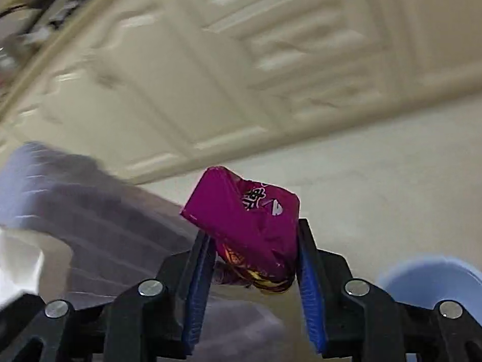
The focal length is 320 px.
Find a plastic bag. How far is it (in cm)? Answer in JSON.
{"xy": [250, 218], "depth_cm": 10.5}
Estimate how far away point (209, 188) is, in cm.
10.5
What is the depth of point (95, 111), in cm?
108.1
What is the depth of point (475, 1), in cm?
57.0
